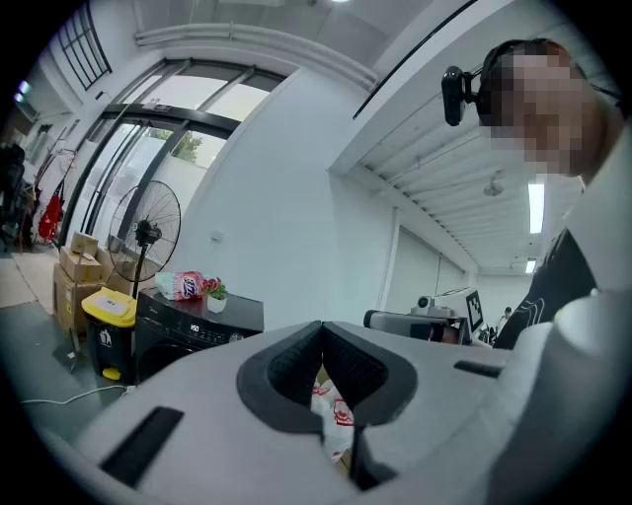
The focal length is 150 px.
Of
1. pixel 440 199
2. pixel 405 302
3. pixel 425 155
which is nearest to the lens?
pixel 425 155

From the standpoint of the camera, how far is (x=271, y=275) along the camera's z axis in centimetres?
135.5

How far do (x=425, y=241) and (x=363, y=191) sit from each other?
5.531ft

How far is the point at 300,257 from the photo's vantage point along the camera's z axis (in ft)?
4.835

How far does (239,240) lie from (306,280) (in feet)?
2.469

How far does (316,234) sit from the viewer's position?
1553 millimetres

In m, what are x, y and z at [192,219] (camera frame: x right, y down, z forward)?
(-1.148, -0.277, 1.100)

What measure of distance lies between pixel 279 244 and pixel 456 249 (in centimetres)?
377.6

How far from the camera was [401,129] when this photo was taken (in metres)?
1.104

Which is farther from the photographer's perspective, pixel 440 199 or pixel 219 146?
pixel 440 199

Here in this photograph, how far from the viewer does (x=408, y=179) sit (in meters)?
1.686

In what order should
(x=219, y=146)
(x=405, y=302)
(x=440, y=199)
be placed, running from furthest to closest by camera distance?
(x=405, y=302) > (x=440, y=199) > (x=219, y=146)

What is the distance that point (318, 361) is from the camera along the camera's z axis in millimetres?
95

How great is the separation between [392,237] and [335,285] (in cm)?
108.8

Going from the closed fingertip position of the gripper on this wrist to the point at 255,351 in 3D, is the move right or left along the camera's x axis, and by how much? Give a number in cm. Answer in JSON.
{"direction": "left", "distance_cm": 4.0}

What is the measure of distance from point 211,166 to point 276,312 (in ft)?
5.189

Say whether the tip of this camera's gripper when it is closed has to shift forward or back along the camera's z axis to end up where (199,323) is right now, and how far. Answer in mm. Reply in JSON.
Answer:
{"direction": "forward", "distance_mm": 360}

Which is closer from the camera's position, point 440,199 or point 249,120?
point 249,120

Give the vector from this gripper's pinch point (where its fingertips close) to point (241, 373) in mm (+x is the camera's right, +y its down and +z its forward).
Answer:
(-40, -2, -63)

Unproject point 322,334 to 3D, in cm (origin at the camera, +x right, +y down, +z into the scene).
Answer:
(0.3, 6.1, 9.8)

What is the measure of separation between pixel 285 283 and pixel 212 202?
104.0 cm

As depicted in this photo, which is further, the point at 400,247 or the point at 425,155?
the point at 400,247

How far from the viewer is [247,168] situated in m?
1.320

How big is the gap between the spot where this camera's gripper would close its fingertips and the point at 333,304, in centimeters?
156.2

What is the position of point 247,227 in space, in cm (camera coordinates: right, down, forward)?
(-66.5, -21.1, 130.2)

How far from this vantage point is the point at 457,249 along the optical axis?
8.953 ft

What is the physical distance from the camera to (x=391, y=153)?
1.433 metres
